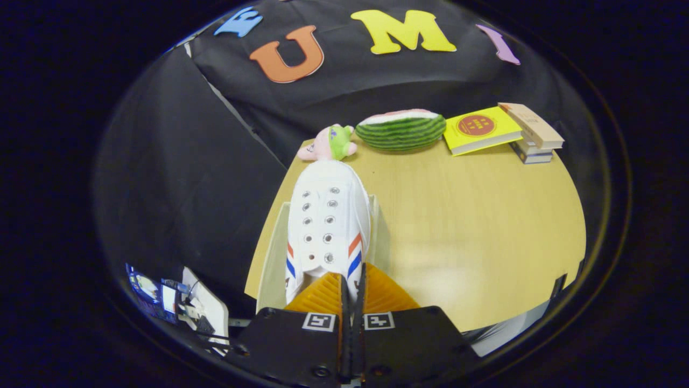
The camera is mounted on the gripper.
The point at (230, 101) is how far from the camera (centimetres)? Digits only.
62.4
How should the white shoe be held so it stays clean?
Gently, with clean hands or grippers
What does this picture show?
A fisheye view from above a gripper shows a white shoe on a light wooden table, with a watermelon-like plush, a small pink and green toy, some books, and colorful letters on black cloth behind.
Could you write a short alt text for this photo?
A gripper reaches toward a white shoe on a wooden table with plush toys and books behind it.
